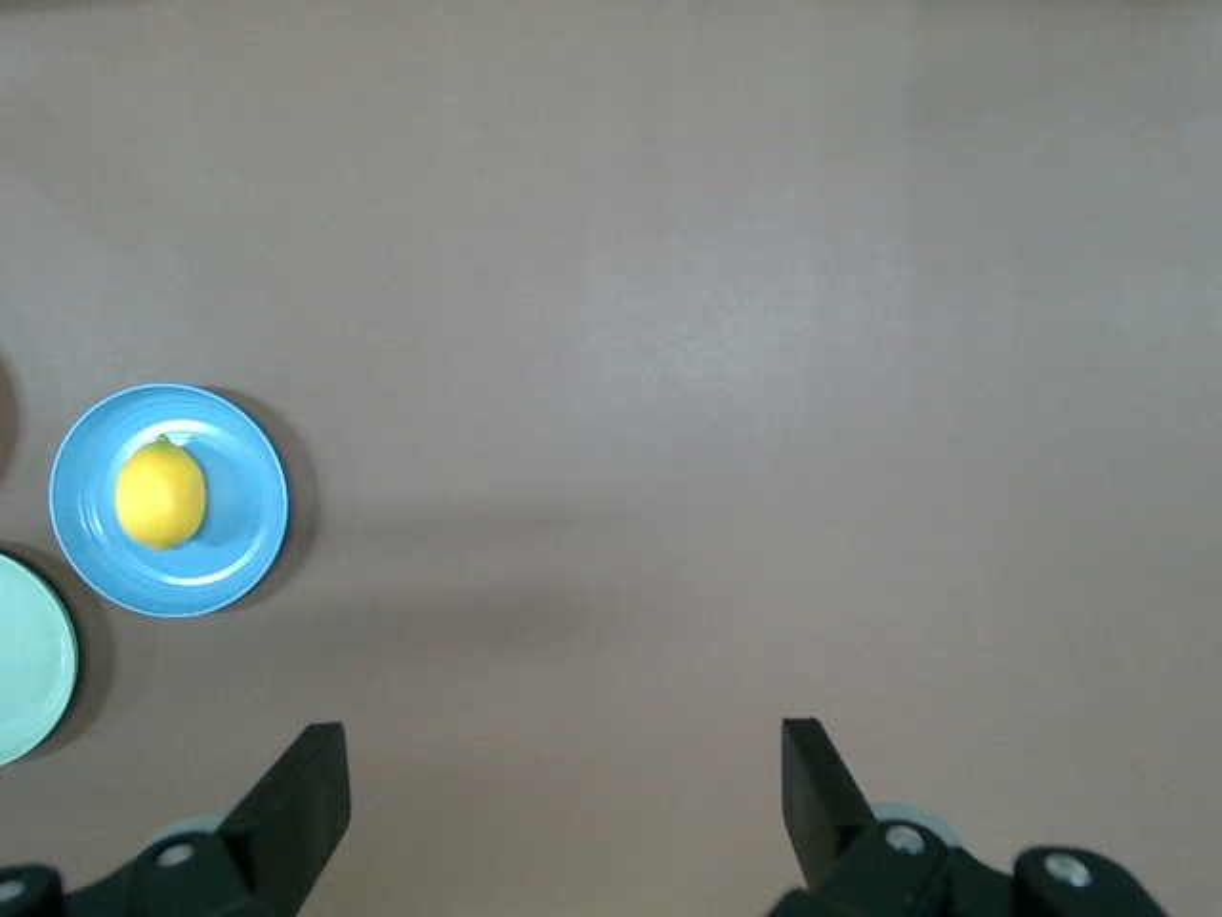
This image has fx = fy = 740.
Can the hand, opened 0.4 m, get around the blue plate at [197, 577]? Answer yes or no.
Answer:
yes
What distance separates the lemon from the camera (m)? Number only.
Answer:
0.585
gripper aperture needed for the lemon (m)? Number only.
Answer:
0.074
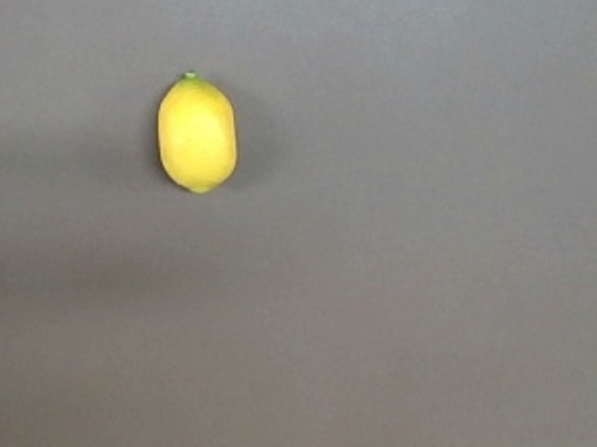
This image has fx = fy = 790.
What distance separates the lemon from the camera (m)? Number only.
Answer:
0.586
